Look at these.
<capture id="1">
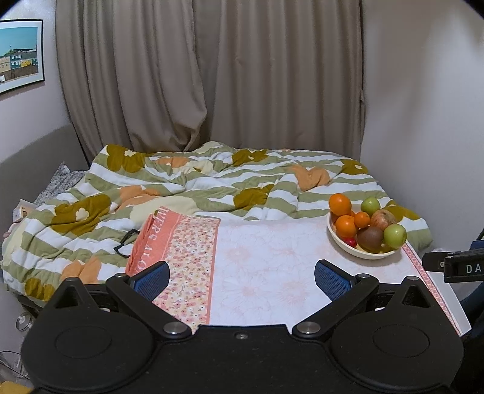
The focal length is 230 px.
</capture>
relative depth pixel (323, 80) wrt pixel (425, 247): 69.0 centimetres.
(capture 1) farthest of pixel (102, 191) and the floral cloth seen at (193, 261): Pixel (102, 191).
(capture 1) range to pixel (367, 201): 51.3 centimetres.
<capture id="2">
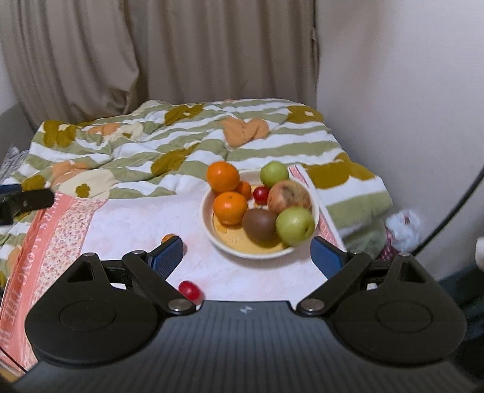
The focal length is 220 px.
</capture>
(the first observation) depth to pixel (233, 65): 125.6 centimetres.
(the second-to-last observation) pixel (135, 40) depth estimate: 100.6 centimetres.
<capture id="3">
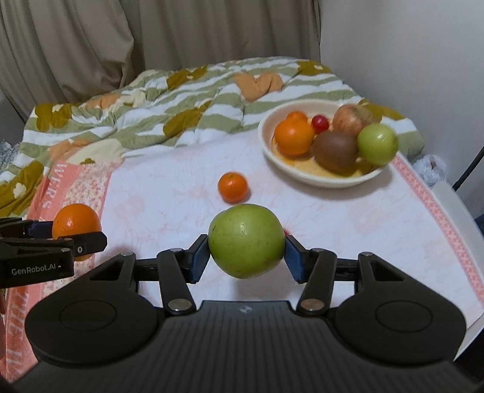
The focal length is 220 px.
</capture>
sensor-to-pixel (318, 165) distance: 30.4 centimetres.
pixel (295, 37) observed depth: 123.0 centimetres.
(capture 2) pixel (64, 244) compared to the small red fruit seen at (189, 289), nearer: The small red fruit seen at (189, 289).
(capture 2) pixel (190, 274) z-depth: 32.1 centimetres.
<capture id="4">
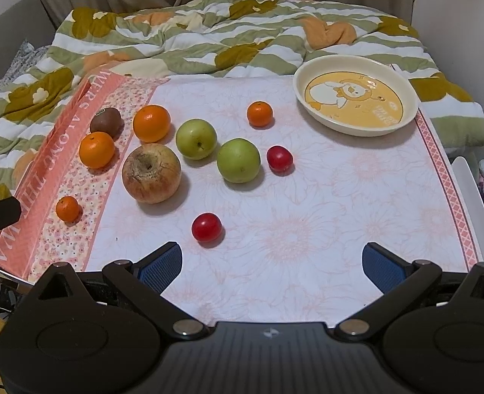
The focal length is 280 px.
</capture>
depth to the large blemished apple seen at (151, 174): 30.8 centimetres.
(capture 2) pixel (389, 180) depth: 80.0 centimetres.
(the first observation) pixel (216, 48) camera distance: 117.0 centimetres.
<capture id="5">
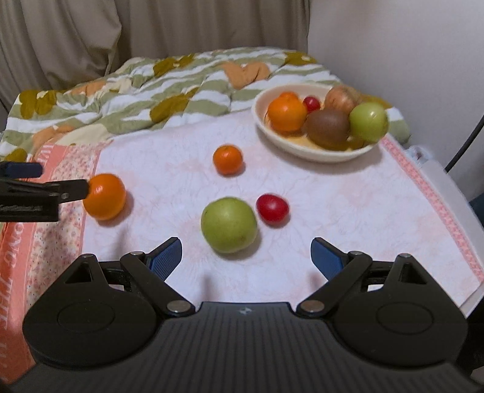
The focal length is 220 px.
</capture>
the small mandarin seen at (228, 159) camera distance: 26.7 centimetres.
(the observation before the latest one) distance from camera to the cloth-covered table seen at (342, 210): 31.5 centimetres.
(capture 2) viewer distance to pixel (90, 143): 92.0 centimetres.
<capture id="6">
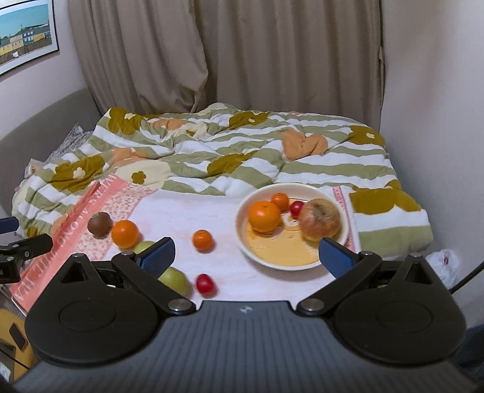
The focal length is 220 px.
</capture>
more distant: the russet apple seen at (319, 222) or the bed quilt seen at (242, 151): The bed quilt.
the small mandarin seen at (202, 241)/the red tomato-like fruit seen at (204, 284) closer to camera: The red tomato-like fruit.
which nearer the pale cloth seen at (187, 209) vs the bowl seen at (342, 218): The bowl.
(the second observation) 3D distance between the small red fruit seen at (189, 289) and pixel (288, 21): 146.2 centimetres.
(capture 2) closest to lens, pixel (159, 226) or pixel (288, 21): Pixel (159, 226).
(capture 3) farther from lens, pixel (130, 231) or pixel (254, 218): Pixel (130, 231).
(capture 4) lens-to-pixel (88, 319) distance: 5.7 centimetres.
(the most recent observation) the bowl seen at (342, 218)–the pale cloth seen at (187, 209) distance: 31.2 centimetres.
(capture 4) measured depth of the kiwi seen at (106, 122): 40.8 centimetres.
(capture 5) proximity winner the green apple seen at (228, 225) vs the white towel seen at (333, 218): The green apple.
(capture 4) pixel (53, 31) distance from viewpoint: 126.6 centimetres.
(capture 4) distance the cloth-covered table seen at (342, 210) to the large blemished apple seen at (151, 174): 22.2 centimetres.
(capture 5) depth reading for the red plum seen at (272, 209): 22.6 centimetres.
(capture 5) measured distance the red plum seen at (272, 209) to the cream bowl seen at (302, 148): 8.7 centimetres.
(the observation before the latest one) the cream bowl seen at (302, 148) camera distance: 25.9 centimetres.
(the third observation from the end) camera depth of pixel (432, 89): 54.6 centimetres.
